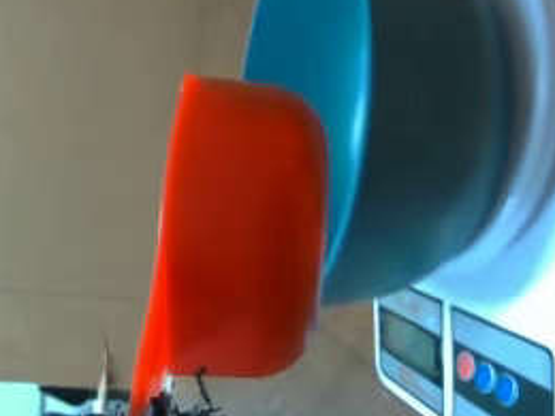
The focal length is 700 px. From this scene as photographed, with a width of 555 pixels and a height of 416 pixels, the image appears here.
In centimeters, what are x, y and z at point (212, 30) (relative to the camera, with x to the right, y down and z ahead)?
(-9.4, -25.1, 97.8)

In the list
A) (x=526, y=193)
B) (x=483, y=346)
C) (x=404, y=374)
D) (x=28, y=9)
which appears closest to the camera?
(x=526, y=193)

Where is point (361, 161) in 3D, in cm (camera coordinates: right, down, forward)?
(2.5, -1.5, 22.1)

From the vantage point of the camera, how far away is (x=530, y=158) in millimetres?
251

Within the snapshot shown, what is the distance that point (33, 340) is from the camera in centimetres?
110.9

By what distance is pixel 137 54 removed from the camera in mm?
1044

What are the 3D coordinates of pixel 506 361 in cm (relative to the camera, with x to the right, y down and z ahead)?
(8.6, 5.9, 28.6)

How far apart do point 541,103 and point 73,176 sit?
2.999 ft

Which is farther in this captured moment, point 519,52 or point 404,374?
point 404,374

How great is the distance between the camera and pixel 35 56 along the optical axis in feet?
3.290

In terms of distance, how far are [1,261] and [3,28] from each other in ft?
1.209

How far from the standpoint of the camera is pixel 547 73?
0.248m

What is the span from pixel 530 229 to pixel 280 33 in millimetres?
156

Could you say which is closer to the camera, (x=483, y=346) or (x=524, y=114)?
(x=524, y=114)

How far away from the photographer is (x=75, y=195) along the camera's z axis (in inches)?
42.23

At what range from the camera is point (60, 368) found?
1128 mm

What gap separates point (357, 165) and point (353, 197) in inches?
0.40

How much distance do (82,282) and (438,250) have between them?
0.927 m

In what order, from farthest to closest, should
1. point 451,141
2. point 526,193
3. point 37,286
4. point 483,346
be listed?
point 37,286 > point 483,346 > point 526,193 > point 451,141

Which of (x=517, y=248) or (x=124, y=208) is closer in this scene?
(x=517, y=248)

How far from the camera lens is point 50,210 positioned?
1.069 metres

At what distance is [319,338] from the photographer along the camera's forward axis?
525 mm

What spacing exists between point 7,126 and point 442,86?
922 mm
